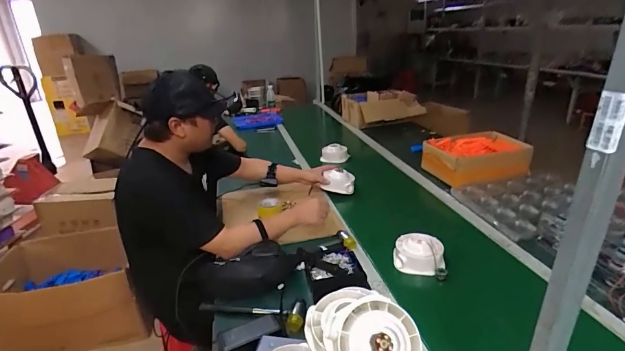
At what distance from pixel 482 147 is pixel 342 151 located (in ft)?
1.90

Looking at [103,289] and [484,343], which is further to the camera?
[103,289]

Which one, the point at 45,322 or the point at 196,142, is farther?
the point at 45,322

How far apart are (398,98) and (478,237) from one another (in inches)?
42.84

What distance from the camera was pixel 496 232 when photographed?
110.5 cm

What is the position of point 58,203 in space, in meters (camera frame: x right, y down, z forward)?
(-1.472, 0.164, 2.114)

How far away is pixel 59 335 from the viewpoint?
1.49 metres

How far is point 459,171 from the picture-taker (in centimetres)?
134.3

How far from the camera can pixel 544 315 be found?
389 mm

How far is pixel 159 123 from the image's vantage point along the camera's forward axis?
0.98 metres

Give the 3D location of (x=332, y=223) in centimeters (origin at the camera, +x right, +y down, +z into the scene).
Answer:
(6.3, 14.7, 112.6)

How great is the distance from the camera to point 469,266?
105.1 centimetres

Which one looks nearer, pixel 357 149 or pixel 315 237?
pixel 315 237

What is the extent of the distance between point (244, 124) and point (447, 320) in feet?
5.43

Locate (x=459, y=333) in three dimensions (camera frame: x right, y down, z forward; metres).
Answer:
(0.428, 0.460, 1.063)

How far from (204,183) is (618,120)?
1.13m

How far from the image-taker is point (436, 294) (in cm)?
107.8

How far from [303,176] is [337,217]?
0.986 feet

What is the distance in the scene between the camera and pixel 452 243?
114.6 centimetres

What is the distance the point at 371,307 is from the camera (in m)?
0.56

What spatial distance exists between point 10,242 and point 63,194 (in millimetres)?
418

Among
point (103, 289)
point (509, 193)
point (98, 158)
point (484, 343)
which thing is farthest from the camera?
point (98, 158)

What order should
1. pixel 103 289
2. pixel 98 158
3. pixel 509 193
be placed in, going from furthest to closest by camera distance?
pixel 98 158, pixel 103 289, pixel 509 193
